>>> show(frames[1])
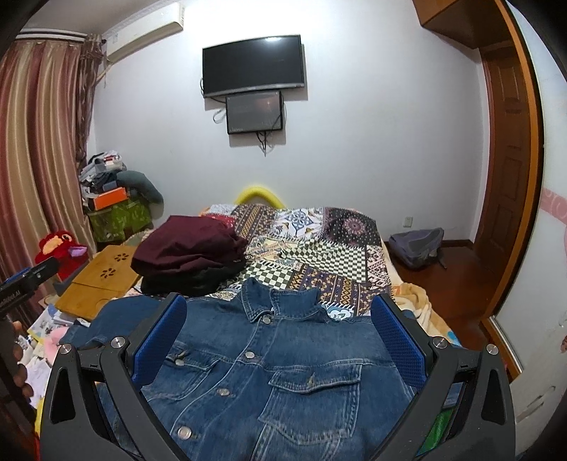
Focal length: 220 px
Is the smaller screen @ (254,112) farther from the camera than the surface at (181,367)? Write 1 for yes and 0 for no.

1

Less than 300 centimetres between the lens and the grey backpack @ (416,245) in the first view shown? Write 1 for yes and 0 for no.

1

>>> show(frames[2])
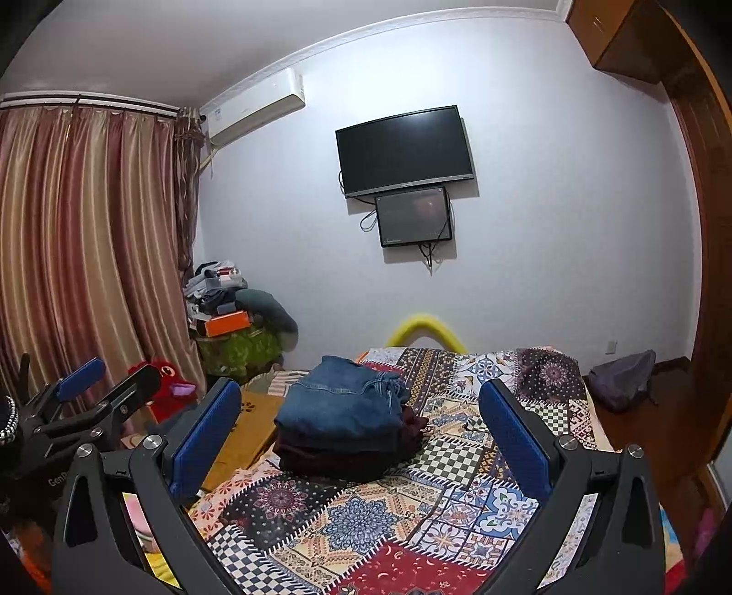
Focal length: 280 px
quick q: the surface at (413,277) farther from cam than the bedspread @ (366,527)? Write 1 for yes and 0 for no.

1

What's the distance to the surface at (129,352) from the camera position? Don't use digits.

one hundred twenty-nine centimetres

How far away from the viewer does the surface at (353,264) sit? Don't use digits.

one hundred sixty-seven centimetres

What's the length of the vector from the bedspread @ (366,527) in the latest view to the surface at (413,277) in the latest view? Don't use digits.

one hundred thirty-five centimetres

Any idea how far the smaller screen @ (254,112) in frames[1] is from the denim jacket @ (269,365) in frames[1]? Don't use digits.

one hundred forty-five centimetres

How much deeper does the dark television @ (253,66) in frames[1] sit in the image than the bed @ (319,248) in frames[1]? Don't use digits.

forty-two centimetres

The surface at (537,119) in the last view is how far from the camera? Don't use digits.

one hundred eight centimetres

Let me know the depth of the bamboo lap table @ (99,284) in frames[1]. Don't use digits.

sixty-five centimetres

